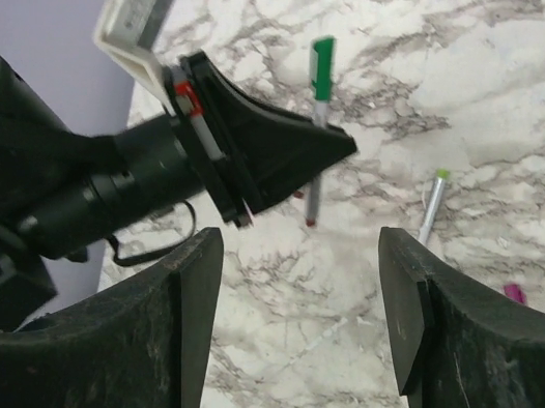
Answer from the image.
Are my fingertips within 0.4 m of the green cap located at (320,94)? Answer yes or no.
yes
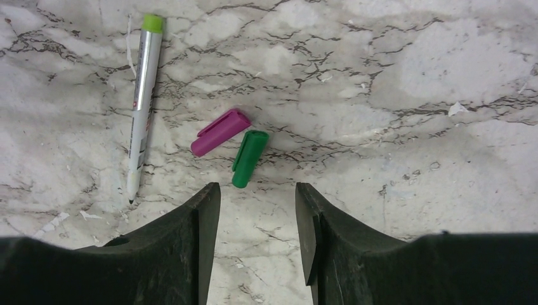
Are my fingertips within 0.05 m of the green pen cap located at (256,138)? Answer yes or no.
yes
